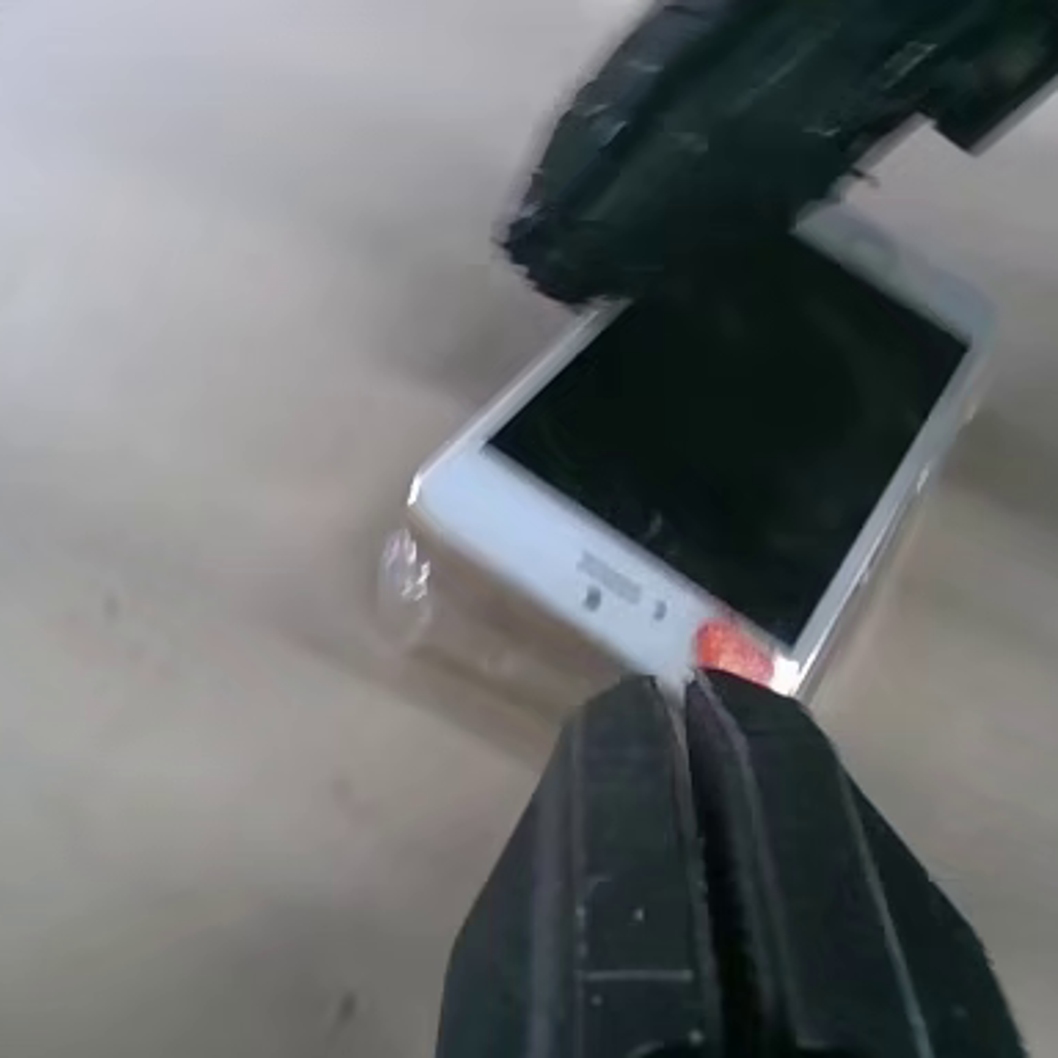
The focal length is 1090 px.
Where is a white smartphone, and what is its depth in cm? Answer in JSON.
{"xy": [701, 469], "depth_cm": 15.4}
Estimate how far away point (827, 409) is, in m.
0.167
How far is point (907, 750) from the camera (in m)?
0.141
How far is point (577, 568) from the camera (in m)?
0.140
